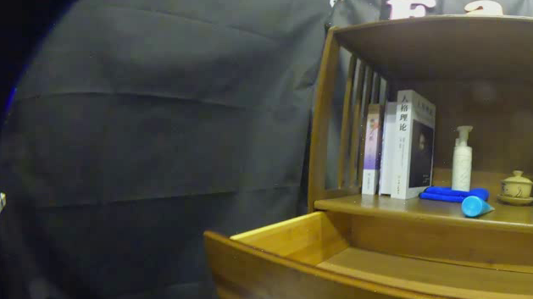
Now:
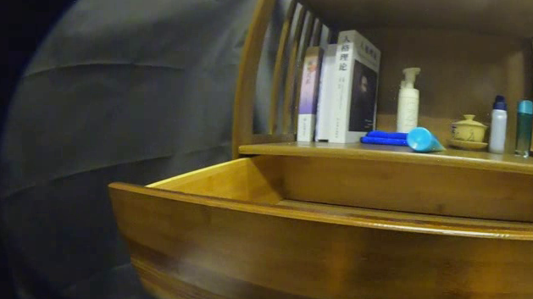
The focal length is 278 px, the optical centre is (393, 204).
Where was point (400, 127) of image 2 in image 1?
[455, 184]
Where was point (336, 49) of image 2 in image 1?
[396, 108]
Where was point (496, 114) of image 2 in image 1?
out of view
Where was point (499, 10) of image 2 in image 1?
out of view
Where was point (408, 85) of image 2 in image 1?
[462, 143]
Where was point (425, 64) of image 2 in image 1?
[477, 117]
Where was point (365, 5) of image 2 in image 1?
[420, 62]
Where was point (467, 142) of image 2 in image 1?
[515, 199]
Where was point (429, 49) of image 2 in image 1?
[480, 101]
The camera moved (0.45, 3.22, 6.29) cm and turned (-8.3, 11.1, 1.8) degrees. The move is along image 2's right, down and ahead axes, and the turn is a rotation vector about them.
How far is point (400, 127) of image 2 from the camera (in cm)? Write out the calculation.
Match in image 1: (455, 184)
Lens distortion: too large to triangulate
Depth ≈ 55.9 cm
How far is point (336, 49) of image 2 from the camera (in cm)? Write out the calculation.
Match in image 1: (396, 108)
Lens distortion: too large to triangulate
Depth ≈ 45.8 cm
